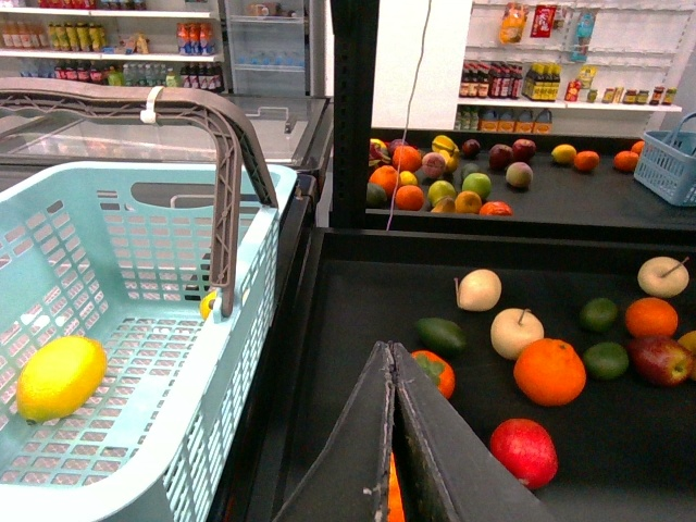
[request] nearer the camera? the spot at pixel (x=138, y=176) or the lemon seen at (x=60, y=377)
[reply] The lemon seen at (x=60, y=377).
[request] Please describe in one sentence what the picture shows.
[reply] The picture shows a shop-like setting in which a gripper reaches over a dark display counter scattered with fruit, with a plastic basket holding yellow fruit on the left and shelves of bottles and packaged goods in the background.
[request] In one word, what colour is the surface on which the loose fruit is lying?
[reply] Black
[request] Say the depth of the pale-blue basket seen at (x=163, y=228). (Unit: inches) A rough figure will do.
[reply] About 20 inches.
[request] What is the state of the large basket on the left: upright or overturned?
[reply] Upright, with its top open
